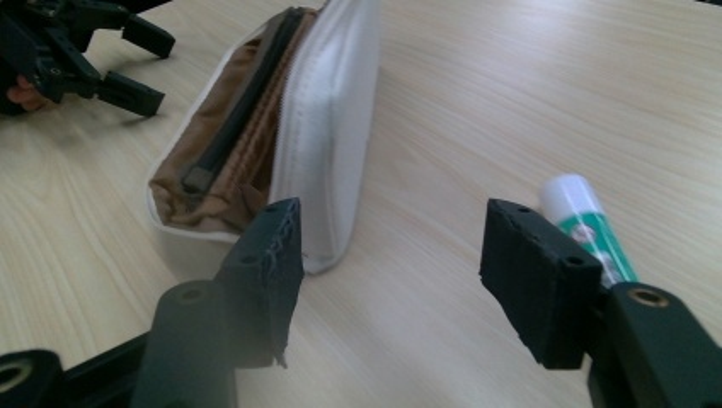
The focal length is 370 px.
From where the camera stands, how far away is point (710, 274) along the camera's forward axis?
18.1cm

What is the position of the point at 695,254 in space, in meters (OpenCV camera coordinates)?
(0.172, 0.026, 0.189)

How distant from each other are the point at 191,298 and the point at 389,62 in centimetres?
29.8

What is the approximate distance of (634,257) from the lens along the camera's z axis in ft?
0.62

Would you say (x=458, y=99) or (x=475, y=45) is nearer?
(x=458, y=99)

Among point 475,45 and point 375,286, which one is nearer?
point 375,286

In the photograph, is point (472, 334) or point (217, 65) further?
point (217, 65)

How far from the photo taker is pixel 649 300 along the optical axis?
0.212ft

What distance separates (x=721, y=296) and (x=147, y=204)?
0.32 metres

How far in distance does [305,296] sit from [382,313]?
0.132 feet

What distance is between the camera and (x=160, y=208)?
0.20 metres

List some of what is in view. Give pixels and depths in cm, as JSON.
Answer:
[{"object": "pouch", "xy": [315, 128], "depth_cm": 13.5}, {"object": "tube", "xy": [588, 216], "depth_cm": 17.7}]

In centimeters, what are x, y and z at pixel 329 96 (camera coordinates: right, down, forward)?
(-1.1, -3.9, 13.4)

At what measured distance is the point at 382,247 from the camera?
0.21m

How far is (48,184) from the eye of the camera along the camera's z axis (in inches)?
10.23

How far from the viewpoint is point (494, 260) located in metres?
0.10

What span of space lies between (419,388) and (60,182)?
0.905 ft

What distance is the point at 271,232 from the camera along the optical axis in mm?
83
